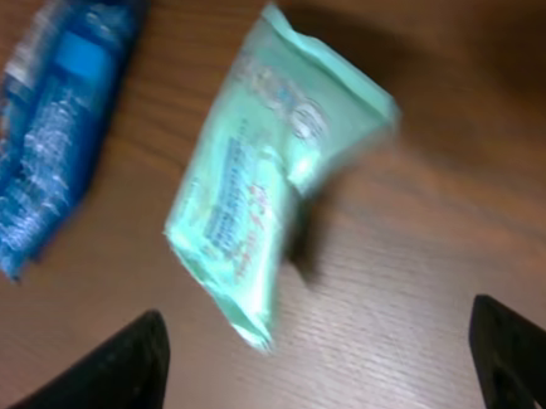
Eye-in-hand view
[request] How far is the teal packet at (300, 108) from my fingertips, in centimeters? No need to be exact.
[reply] 8 cm, roughly.
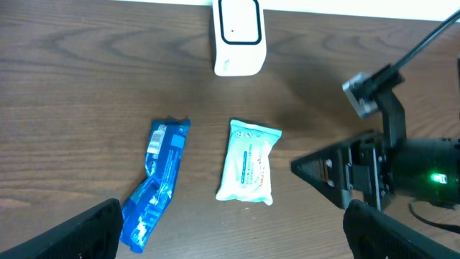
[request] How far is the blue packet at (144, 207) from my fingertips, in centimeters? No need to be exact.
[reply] 25 cm, roughly.
